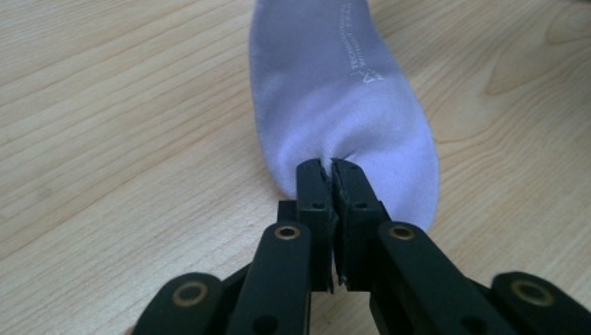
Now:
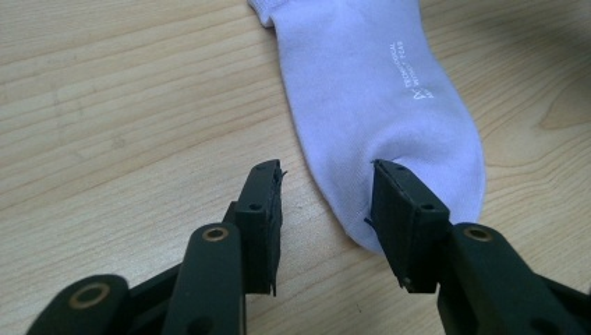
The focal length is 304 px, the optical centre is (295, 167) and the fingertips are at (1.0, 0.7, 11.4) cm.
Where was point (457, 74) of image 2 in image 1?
[401, 50]
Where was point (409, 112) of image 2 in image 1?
[361, 99]
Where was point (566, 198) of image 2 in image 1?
[521, 162]
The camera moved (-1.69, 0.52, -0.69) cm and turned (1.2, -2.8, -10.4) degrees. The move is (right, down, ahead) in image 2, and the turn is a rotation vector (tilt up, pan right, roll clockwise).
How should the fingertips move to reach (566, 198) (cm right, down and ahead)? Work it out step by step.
In image 1: (521, 162)
Lens distortion: small
Without the rotation = (521, 162) rotated by (-1.2, 2.8, 10.4) degrees = (542, 212)
Disparity in x = 542 − 566 = -24 px
Pixels from centre = 542 − 295 = 247 px
Depth = (focal length × move right − pixels from centre × move ahead) / disparity = (304 × (-1.69) − 247 × (-0.69)) / (-24) = (-513.76 − (-170.43)) / (-24) = -343.33 / (-24) = 14.3 cm
Right of the camera ≈ 12.9 cm
Down from the camera ≈ 1.5 cm
From the fingertips = (right, down, depth) − fingertips = (12.9, 1.5, 14.3) − (1.0, 0.7, 11.4) = (11.9, 0.8, 2.9) cm
Is that point where the fingertips would close? no
